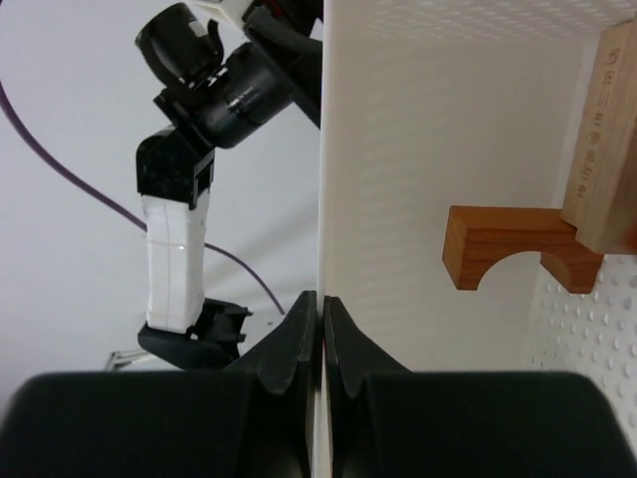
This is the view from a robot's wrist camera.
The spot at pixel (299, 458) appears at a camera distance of 0.065 metres.
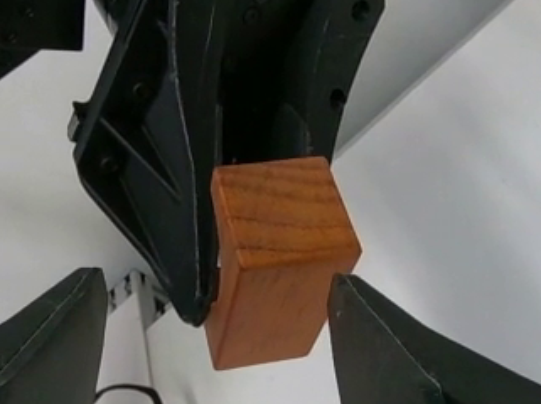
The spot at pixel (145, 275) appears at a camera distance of 0.833 metres.
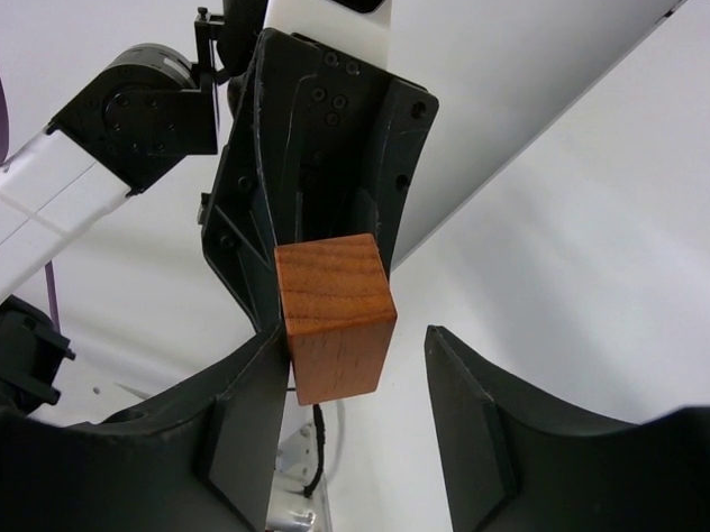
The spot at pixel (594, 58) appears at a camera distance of 0.630 metres.
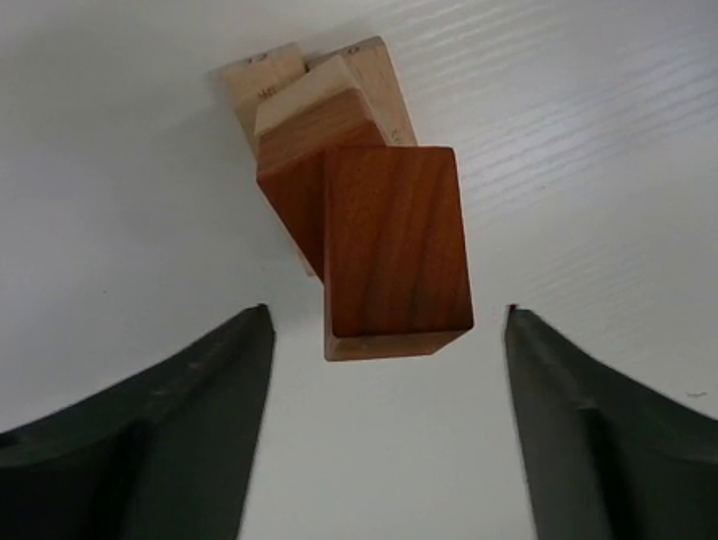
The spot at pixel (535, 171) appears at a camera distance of 0.228 metres.
